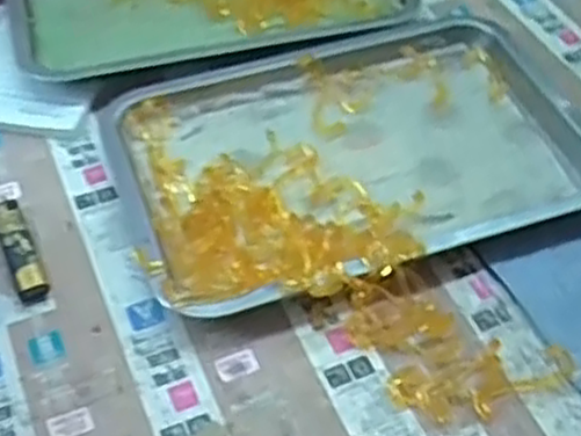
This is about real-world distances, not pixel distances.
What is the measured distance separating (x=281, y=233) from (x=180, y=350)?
97 millimetres

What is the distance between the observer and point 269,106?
0.643m

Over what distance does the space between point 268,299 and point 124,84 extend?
243 mm

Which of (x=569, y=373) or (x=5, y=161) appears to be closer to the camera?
(x=569, y=373)

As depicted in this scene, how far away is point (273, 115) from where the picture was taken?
0.638 meters

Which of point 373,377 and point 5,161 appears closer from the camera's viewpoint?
point 373,377

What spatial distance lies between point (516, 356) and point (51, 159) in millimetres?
336

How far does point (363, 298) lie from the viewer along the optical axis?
506 millimetres

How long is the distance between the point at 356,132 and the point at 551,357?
21.7 cm

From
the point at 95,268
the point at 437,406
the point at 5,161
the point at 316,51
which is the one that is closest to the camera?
the point at 437,406

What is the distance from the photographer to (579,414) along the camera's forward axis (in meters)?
0.470

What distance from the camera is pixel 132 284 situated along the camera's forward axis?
539 millimetres

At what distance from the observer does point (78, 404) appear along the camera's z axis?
1.585ft

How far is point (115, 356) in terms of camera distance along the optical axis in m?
0.503

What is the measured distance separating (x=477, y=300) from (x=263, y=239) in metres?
0.137

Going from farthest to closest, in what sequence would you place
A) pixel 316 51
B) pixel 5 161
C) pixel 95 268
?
pixel 316 51 > pixel 5 161 > pixel 95 268

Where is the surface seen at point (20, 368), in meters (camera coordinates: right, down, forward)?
(-0.153, 0.085, 0.498)

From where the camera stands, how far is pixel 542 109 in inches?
24.78

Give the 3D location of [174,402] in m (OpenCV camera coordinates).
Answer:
(-0.064, 0.102, 0.481)

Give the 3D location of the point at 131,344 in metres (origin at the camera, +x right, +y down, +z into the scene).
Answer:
(-0.092, 0.073, 0.509)

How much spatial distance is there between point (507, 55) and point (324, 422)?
33.1 centimetres

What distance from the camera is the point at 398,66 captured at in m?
0.654
